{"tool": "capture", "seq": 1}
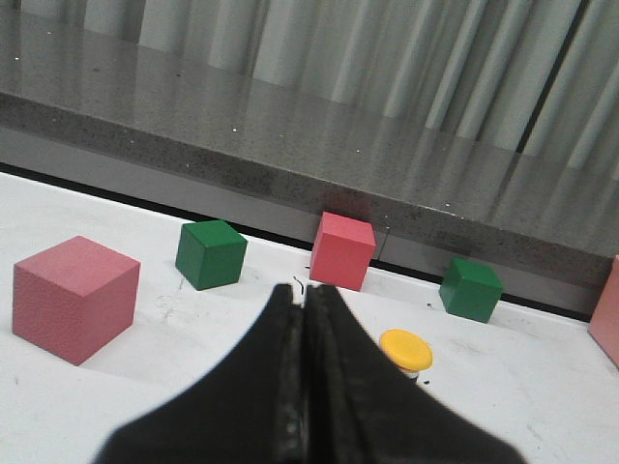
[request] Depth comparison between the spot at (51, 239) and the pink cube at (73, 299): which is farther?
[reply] spot at (51, 239)
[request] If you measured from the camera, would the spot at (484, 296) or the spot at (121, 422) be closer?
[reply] spot at (121, 422)
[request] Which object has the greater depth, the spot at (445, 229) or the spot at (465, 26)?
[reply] spot at (465, 26)
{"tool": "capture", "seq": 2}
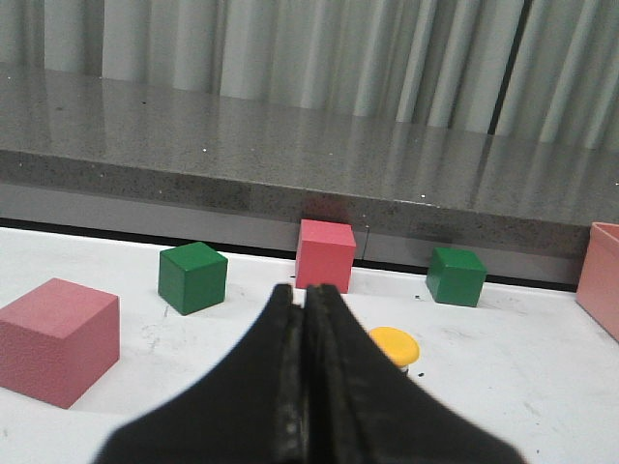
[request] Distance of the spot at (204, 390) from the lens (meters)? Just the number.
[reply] 0.070
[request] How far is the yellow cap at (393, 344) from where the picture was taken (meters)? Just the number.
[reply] 0.331
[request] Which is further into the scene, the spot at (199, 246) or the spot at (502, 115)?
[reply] spot at (502, 115)
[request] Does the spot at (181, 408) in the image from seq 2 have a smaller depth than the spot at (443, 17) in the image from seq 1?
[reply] Yep.
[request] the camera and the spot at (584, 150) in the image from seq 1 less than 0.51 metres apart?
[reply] Nope.
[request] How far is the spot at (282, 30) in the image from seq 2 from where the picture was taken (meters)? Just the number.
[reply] 1.117
